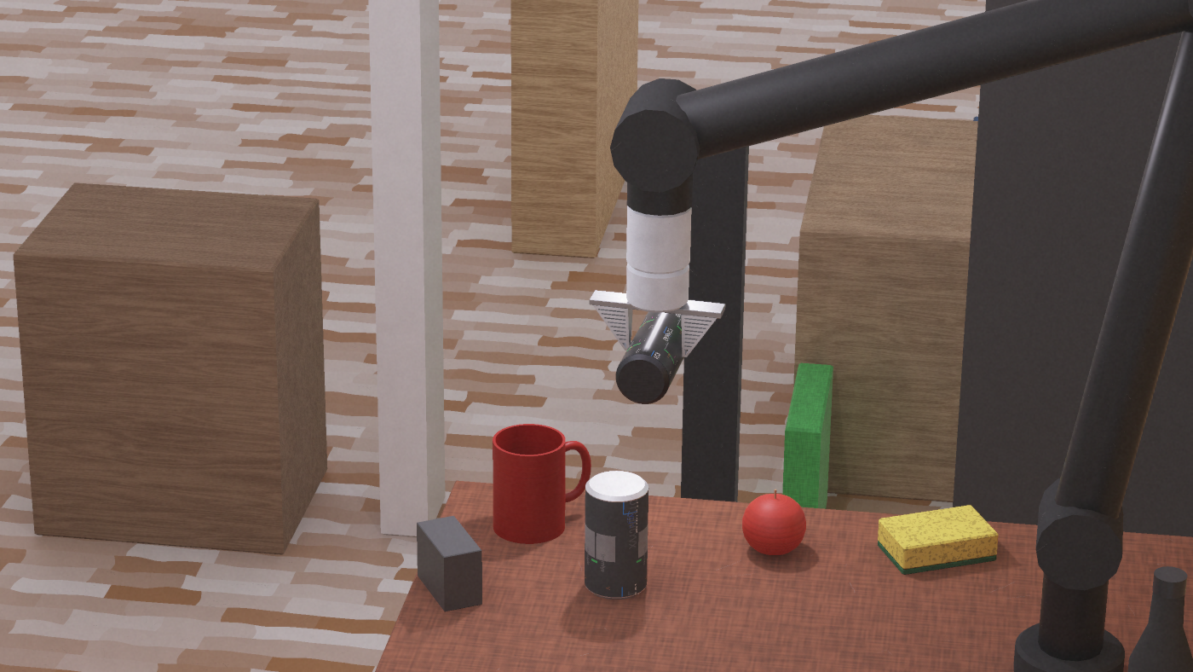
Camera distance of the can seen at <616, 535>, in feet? Depth: 10.1 ft.
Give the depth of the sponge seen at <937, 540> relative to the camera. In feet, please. Estimated at 10.5 ft.
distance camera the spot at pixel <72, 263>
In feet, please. The camera is 14.4 ft from the spot at pixel <72, 263>.
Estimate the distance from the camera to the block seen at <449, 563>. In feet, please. About 10.1 ft.
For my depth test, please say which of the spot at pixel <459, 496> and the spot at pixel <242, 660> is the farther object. Looks like the spot at pixel <242, 660>.
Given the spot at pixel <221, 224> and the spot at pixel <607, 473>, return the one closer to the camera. The spot at pixel <607, 473> is closer.
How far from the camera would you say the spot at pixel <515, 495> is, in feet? The camera is 10.6 ft from the spot at pixel <515, 495>.
